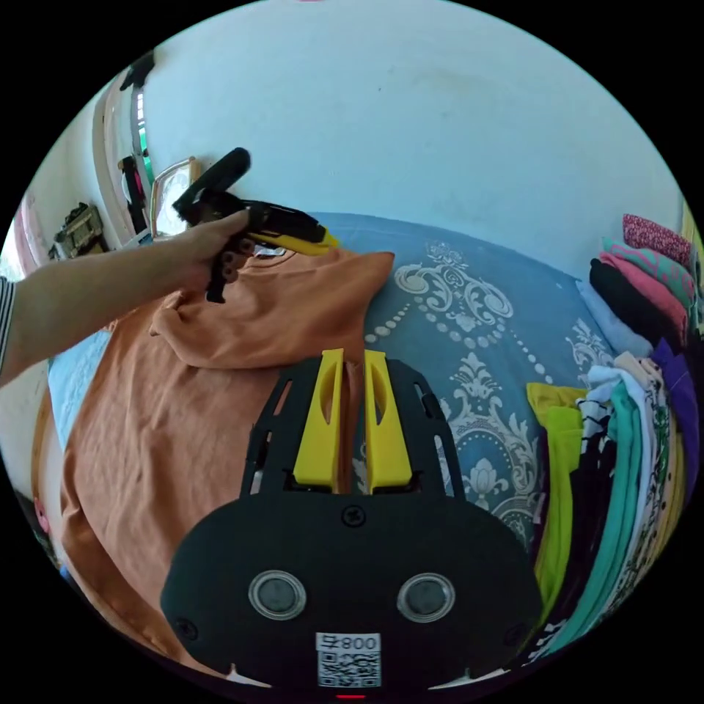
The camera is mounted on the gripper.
1. How far does the camera sit from the blue patterned bedspread at pixel [454, 309] in centimeters?
Somewhere near 38.2 cm.
2. Say which is nearer to the lens: pixel [216, 468] or pixel [401, 229].
It's pixel [216, 468].
3. Please report the distance between the lens and pixel [292, 463]. (in centimeters)
Approximately 6.2 cm.
